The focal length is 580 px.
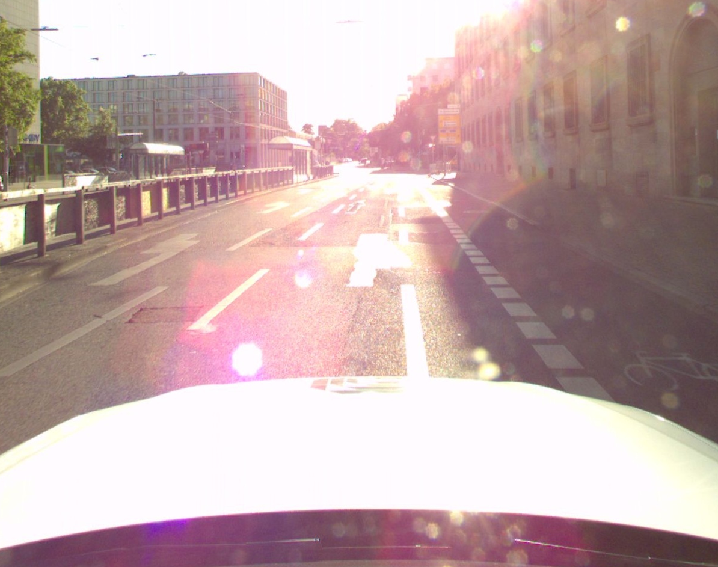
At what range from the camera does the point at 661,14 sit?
1445cm

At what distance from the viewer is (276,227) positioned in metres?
13.6

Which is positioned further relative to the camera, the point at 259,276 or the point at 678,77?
the point at 678,77

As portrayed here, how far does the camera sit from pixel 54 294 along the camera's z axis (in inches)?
281

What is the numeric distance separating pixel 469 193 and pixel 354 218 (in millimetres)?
11170

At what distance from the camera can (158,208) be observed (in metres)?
14.6

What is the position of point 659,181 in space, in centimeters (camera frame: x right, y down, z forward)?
(816, -275, 1574)

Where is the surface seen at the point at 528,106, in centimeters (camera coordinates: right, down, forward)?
(909, -932, 3018)

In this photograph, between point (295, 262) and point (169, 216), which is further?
point (169, 216)

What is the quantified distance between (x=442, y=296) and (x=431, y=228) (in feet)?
21.2

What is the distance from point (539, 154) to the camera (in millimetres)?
28607

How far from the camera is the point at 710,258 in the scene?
8.52 meters

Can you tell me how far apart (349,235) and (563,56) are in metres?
16.5

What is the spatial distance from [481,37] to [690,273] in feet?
139

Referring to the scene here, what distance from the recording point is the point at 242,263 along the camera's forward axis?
9008mm

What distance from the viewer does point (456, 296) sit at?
6706 millimetres

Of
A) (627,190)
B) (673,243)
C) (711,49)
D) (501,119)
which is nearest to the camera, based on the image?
(673,243)

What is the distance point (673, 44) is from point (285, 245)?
1110cm

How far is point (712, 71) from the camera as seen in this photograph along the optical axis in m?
12.8

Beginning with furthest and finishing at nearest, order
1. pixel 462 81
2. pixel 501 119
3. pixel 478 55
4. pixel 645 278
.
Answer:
pixel 462 81, pixel 478 55, pixel 501 119, pixel 645 278

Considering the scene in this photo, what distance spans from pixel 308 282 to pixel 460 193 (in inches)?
798

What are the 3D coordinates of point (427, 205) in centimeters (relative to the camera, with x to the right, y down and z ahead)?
(232, -264, 1981)
